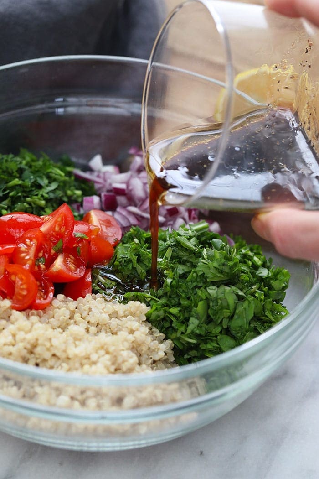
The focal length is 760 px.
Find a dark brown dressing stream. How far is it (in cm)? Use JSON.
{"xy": [154, 226], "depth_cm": 43.4}
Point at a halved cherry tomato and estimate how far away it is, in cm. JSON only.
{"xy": [33, 252], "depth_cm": 42.1}
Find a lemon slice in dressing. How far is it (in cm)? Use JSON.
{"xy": [260, 90], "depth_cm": 42.0}
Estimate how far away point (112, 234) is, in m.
0.478
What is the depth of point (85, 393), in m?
0.355
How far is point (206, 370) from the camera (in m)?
0.356
